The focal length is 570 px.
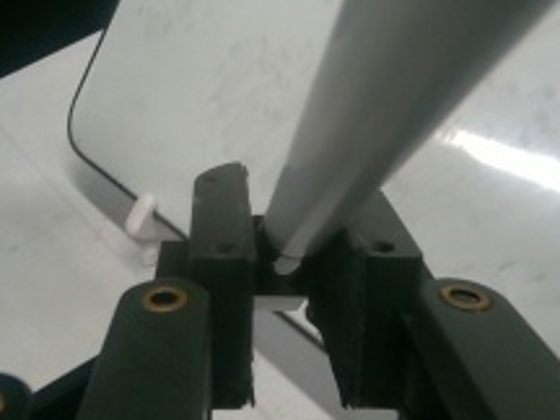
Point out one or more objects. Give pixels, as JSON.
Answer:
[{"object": "marker", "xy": [382, 89]}]

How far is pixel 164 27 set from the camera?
30.7 centimetres

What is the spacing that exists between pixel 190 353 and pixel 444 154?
0.154 meters

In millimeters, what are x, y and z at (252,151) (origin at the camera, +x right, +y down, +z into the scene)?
(-13, -26, 250)

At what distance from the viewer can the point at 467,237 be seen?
18.7cm

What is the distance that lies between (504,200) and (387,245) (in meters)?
0.116

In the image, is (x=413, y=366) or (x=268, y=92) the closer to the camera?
(x=413, y=366)

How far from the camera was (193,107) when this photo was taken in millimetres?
279

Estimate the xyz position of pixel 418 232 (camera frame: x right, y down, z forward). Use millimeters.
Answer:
(47, 7, 197)

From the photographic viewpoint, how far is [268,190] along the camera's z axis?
0.240 meters

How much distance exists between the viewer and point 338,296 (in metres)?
0.086

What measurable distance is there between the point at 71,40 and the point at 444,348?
2.217 ft

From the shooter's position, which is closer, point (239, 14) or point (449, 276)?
point (449, 276)

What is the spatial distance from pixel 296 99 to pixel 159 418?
200 mm

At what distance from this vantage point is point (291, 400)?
0.753 ft

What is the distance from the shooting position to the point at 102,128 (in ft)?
1.062

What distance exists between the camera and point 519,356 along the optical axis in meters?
0.064

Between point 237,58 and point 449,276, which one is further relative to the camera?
point 237,58
